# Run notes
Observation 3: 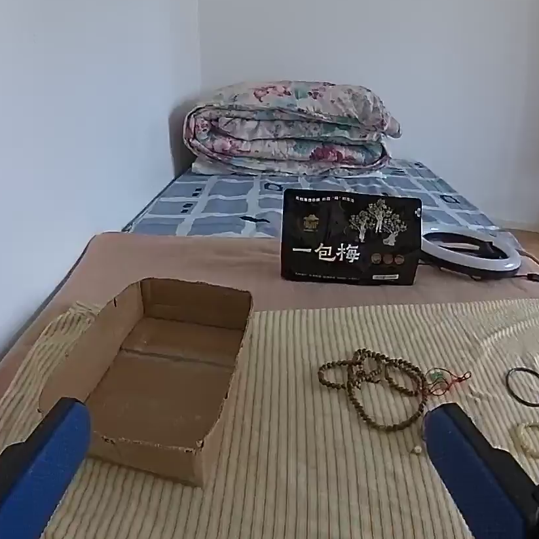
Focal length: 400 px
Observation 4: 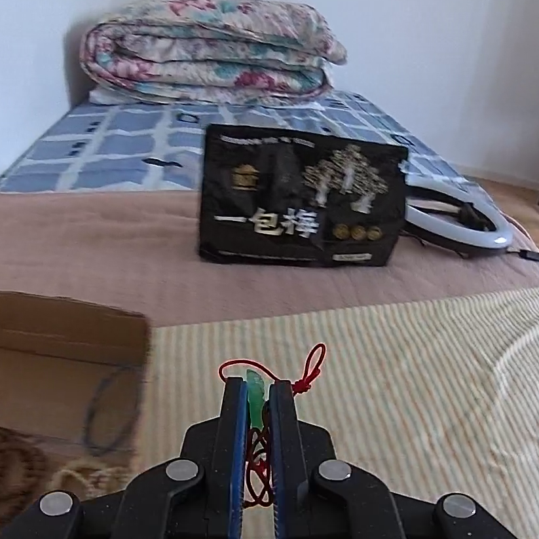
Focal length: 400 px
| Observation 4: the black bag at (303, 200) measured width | 6 inches. |
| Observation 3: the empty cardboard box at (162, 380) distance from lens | 18 inches. |
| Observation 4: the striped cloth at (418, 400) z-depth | 13 inches. |
